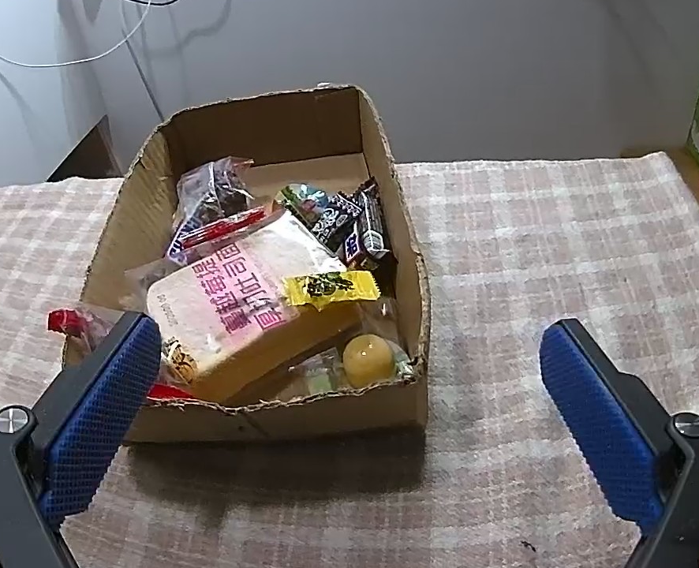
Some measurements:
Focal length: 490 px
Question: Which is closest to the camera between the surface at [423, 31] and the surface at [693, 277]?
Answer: The surface at [693, 277].

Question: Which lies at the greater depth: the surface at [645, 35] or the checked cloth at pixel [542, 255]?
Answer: The surface at [645, 35].

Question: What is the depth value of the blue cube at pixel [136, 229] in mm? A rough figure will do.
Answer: This image doesn't seem to have a blue cube in it.

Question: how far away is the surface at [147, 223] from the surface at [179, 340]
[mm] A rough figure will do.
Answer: Approx. 123 millimeters.

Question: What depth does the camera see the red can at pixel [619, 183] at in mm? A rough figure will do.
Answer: This photo doesn't show any red can.

